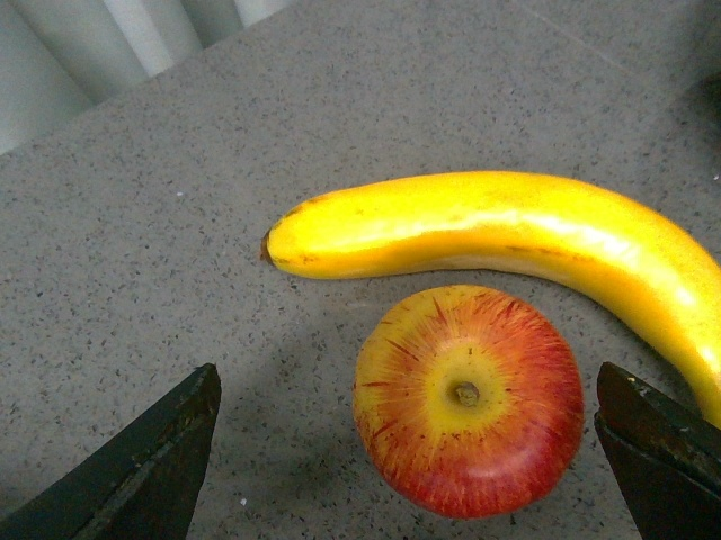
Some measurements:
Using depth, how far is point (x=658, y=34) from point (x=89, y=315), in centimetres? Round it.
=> That's roughly 34 centimetres.
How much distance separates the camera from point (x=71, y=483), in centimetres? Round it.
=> That's 7 centimetres.
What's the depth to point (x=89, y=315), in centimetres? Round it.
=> Point (x=89, y=315) sits about 21 centimetres away.
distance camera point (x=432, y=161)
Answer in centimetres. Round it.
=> I'd say 23 centimetres.
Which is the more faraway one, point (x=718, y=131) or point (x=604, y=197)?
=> Farther: point (x=718, y=131)
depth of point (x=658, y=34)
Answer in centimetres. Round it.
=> The depth is 26 centimetres.
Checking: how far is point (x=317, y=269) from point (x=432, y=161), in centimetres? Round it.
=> Estimated: 9 centimetres.
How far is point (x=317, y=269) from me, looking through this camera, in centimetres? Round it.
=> Point (x=317, y=269) sits about 19 centimetres away.
